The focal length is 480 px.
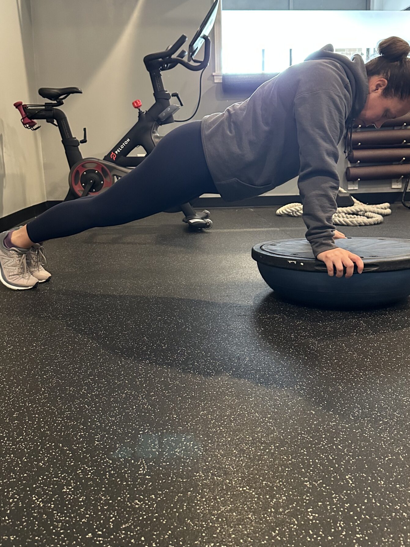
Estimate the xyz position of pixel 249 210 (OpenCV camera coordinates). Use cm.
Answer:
(39, -56, 418)

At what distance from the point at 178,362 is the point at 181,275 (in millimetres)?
897

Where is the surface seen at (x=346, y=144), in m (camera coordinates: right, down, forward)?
(1.24, -1.14, 4.17)

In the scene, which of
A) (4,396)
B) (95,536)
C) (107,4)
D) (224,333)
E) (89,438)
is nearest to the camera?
(95,536)

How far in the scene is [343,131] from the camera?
4.72 feet

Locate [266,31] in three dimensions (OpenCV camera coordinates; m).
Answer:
(0.69, -2.69, 5.22)

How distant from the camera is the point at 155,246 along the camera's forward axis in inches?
109

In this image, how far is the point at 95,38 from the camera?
405 centimetres

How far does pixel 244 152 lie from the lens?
147cm

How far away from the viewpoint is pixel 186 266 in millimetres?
2301

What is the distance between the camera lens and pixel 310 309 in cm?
164

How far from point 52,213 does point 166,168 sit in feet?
1.64

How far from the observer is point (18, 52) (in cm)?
366

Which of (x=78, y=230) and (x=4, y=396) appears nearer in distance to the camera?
(x=4, y=396)

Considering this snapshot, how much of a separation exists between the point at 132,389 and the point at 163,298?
717mm

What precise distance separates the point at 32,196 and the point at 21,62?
3.45ft

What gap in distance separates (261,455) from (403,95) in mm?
1156

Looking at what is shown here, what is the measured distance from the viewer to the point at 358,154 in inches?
164

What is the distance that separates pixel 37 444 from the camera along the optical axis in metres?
0.93

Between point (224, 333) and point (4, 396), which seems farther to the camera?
point (224, 333)

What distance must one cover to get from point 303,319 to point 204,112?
125 inches

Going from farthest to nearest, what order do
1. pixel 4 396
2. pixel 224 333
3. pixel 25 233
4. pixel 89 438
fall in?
pixel 25 233, pixel 224 333, pixel 4 396, pixel 89 438

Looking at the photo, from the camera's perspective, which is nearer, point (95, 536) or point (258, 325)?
point (95, 536)
